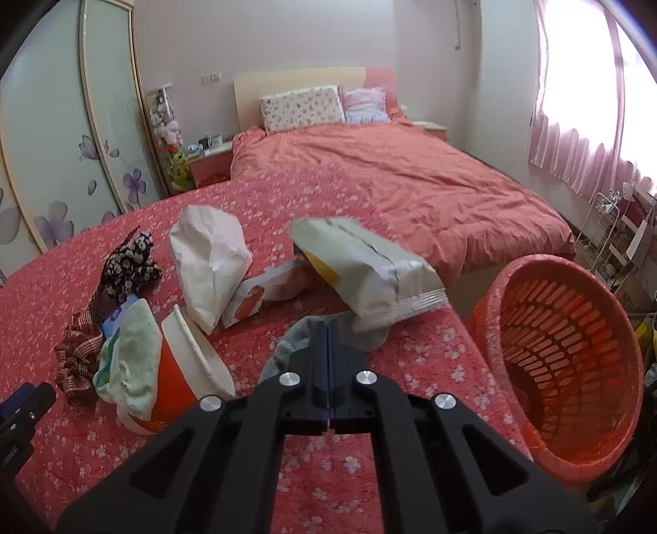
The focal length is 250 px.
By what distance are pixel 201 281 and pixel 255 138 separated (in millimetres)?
1855

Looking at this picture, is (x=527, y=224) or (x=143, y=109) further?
(x=143, y=109)

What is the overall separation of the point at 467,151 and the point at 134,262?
341.3 centimetres

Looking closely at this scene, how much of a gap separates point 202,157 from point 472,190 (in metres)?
1.90

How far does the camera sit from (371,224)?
283 mm

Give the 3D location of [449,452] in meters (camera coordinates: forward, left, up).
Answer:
(0.045, -0.030, -0.046)

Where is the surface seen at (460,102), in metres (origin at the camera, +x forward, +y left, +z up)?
(2.211, -1.577, 1.964)

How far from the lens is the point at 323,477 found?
0.11 metres

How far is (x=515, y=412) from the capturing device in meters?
0.12

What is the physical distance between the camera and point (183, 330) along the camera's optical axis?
13.2cm

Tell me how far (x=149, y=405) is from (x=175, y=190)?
8.130ft

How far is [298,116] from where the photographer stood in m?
1.78

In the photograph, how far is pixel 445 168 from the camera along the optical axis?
1.10 metres

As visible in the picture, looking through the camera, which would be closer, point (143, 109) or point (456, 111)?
point (143, 109)

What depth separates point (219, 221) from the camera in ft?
0.71

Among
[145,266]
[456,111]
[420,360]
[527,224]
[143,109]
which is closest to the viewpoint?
[420,360]

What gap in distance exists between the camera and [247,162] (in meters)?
1.35

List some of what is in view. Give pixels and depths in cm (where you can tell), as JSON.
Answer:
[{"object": "orange wrapper", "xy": [263, 296], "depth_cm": 19.0}, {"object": "orange paper cup", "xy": [185, 378], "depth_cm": 11.7}, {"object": "grey sock", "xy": [296, 341]}, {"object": "orange laundry basket", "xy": [567, 362]}, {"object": "grey snack bag", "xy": [370, 271], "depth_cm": 13.4}, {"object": "white paper bag", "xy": [210, 255], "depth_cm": 18.8}]
